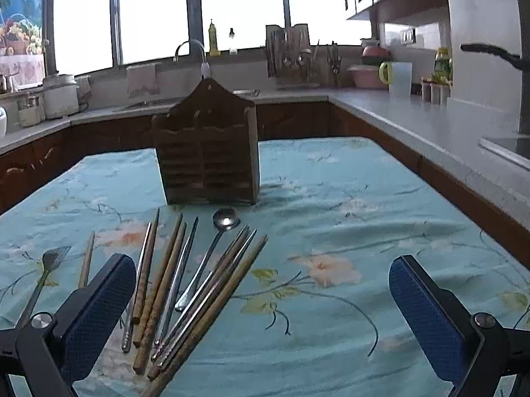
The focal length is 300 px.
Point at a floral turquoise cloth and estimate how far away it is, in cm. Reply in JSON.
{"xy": [310, 371], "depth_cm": 17.3}
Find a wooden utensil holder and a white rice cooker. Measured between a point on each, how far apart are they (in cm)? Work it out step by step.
Wooden utensil holder: at (207, 138), depth ≈ 42.0 cm
White rice cooker: at (59, 98), depth ≈ 166.9 cm
Offset in the image plane ≈ 135.2 cm
Depth offset = 166.9 - 42.0 = 124.9 cm
Distance = sqrt(offset in the image plane^2 + depth offset^2) = sqrt(135.2^2 + 124.9^2) = 184.1 cm
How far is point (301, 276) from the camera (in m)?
0.277
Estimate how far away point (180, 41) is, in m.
2.043
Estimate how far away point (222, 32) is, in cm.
193.9
